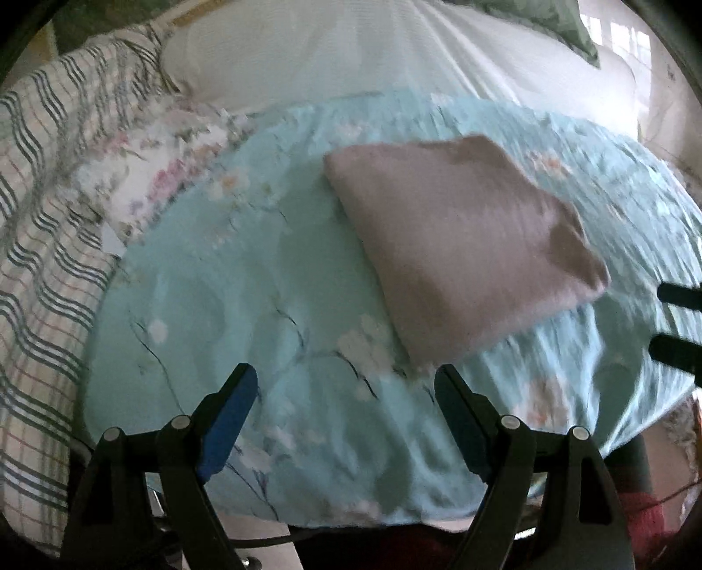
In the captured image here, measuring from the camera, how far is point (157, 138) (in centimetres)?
37.1

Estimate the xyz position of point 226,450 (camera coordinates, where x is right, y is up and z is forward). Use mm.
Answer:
(-39, -50, 72)

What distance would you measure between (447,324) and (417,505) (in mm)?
126

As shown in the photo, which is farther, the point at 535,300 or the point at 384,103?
the point at 384,103

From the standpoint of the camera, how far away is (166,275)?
0.296 metres

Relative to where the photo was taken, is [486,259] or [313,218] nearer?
[486,259]

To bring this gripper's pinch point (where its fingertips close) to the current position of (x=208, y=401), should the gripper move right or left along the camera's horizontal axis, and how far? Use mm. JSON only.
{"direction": "left", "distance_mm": 46}

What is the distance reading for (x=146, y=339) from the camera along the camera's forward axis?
9.38 inches

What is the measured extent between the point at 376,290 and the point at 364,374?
76mm

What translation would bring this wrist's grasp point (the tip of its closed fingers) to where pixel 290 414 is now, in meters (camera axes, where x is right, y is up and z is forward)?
(-0.039, -0.048, 0.049)

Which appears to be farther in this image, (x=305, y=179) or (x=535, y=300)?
(x=305, y=179)

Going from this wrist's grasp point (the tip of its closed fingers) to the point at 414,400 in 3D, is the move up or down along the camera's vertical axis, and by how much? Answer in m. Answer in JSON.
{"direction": "down", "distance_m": 0.036}

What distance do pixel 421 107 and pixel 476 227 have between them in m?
0.412

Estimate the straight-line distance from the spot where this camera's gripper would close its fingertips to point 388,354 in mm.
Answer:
74

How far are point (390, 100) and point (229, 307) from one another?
53.3 centimetres

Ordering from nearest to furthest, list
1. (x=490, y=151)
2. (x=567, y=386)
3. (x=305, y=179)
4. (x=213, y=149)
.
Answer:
(x=567, y=386)
(x=490, y=151)
(x=305, y=179)
(x=213, y=149)

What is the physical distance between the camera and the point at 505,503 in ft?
0.131

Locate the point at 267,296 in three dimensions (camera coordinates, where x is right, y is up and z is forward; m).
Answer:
(-0.074, 0.001, 0.250)

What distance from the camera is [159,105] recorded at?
1.380ft

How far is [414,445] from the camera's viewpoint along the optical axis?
156 mm

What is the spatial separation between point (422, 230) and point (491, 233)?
0.064 metres

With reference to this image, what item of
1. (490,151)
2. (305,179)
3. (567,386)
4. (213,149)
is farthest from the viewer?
(213,149)

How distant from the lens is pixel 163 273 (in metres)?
0.299

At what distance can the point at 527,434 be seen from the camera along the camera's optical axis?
0.060m

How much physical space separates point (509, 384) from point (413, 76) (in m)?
0.633

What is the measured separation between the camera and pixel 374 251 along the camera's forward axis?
0.734ft

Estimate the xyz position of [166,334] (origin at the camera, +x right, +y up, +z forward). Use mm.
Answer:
(-188, -39, 240)
